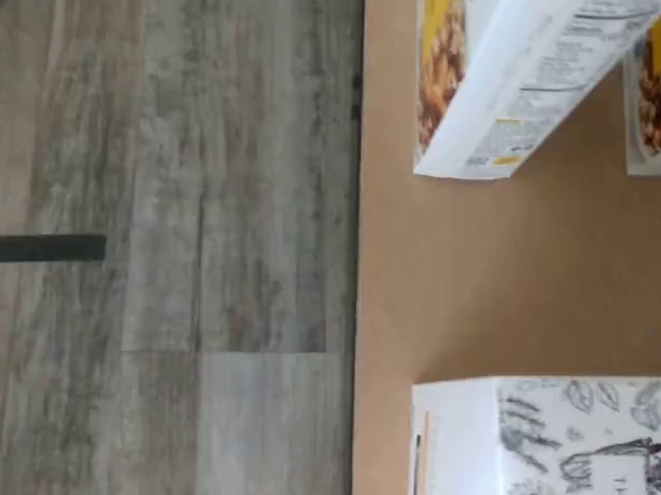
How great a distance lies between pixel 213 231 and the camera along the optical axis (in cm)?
45.4

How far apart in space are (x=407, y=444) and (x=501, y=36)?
220mm

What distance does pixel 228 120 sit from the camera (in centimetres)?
47.3

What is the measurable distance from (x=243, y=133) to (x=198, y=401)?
0.622ft

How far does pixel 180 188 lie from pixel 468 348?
22.8 centimetres

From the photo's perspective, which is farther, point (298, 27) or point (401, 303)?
point (298, 27)

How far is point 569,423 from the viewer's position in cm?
18.0

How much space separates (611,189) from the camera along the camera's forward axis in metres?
0.391

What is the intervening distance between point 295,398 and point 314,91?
22.0 centimetres

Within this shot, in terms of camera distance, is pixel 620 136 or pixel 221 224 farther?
pixel 221 224

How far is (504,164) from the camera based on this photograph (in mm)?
363

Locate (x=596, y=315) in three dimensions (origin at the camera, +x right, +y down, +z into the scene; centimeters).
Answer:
(15.3, 3.9, 37.4)

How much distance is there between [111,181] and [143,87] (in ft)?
0.241

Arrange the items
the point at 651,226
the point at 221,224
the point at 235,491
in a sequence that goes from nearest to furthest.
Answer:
the point at 651,226 → the point at 235,491 → the point at 221,224

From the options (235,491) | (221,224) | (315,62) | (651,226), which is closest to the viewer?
(651,226)

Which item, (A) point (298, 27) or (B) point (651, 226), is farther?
(A) point (298, 27)

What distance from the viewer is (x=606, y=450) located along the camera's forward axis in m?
0.178

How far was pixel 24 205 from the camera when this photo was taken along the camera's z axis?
45.5 cm

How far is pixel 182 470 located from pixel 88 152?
0.227 metres

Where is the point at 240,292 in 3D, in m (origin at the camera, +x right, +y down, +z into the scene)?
(-0.061, 0.031, 0.445)

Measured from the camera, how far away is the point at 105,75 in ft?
1.568

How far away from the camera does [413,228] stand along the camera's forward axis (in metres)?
0.383

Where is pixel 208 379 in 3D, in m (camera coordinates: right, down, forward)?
(-0.081, 0.088, 0.431)
